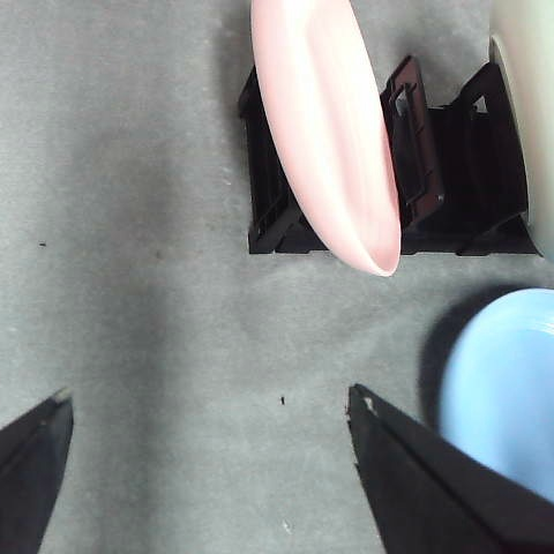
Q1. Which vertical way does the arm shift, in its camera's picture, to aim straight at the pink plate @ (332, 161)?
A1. up

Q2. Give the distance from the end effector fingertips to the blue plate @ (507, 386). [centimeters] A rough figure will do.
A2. 32

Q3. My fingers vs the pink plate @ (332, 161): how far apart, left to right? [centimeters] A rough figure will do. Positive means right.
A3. 6

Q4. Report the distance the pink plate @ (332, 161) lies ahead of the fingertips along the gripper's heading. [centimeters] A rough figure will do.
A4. 14

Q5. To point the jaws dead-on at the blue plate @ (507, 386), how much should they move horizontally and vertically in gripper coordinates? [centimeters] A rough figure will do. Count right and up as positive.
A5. 20, -13

